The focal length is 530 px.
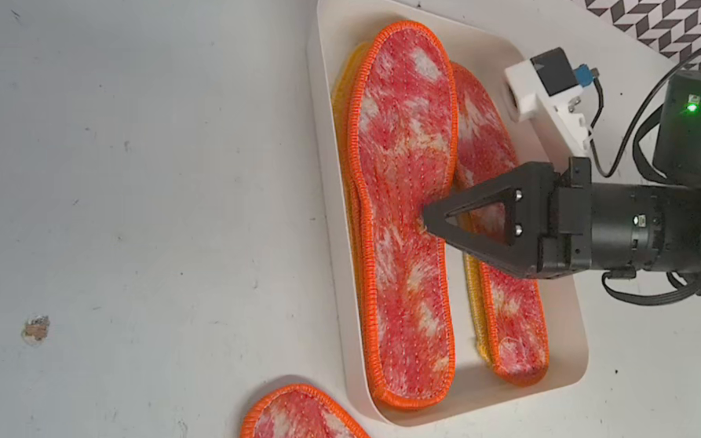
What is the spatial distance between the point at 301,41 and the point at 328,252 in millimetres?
153

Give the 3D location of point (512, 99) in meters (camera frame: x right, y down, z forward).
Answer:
(0.116, -0.079, 0.355)

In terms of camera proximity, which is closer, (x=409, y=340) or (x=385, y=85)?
(x=409, y=340)

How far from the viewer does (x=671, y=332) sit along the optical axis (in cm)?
51.5

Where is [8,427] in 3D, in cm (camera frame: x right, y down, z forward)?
(-14.8, 8.8, 27.5)

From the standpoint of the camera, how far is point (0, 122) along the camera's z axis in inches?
12.20

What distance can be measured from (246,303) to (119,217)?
0.08 meters

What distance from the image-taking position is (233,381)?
0.32 metres

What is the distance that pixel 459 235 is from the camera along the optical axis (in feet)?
1.15

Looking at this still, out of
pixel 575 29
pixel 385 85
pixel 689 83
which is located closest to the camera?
pixel 689 83

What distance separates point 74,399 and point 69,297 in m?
0.05

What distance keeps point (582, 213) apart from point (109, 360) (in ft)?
0.88

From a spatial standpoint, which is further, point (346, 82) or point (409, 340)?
point (346, 82)

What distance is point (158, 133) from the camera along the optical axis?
0.34 meters

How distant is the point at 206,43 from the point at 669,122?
0.988 feet

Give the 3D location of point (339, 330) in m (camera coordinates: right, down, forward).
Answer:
(-0.003, 0.068, 0.353)

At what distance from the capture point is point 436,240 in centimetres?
37.5

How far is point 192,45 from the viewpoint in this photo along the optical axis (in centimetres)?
36.8

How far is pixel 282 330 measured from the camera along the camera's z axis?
0.34 metres

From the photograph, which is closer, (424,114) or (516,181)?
(516,181)

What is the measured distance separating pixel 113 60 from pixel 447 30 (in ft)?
0.80

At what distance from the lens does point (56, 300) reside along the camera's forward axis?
0.30m

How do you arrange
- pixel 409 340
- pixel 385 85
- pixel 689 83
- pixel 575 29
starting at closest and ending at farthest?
pixel 689 83
pixel 409 340
pixel 385 85
pixel 575 29
